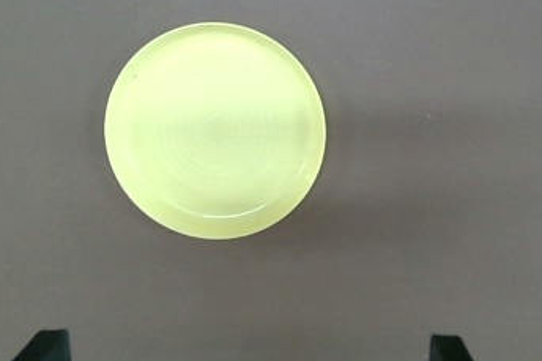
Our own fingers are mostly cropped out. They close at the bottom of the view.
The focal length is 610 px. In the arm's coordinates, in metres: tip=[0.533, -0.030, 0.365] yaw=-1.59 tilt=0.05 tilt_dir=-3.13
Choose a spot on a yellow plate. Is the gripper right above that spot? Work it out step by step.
Yellow plate: at (215, 131)
Spot straight below the gripper: (278, 126)
Error right in the image ≈ -0.054 m
Error up in the image ≈ -0.004 m
Image right, in the arm's axes = (cos(yaw), sin(yaw)) = (cos(-1.59), sin(-1.59)) = (-0.019, -1.000)
Image up, in the arm's axes = (-sin(yaw), cos(yaw)) = (1.000, -0.019)
Move = error right × image right + error up × image up = -0.054 × (-0.019, -1.000) + (-0.004) × (1.000, -0.019) = (-0.003, 0.054) m
New position = tip + move = (0.533, -0.030) + (-0.003, 0.054) = (0.530, 0.024) m
Length of the move = √((-0.003)² + 0.054²) = 0.054 m
Lined up (within 0.02 m)? 0.054 ≥ 0.02, so no
